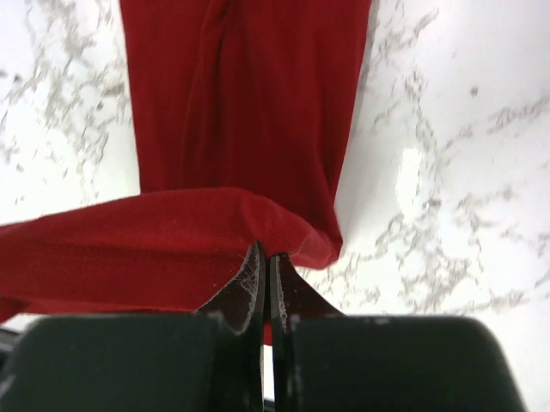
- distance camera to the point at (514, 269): 9.8 inches
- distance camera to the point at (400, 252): 10.6 inches
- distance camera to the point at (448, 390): 1.1 inches
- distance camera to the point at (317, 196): 10.0 inches
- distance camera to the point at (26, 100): 12.7 inches
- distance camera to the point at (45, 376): 1.2 inches
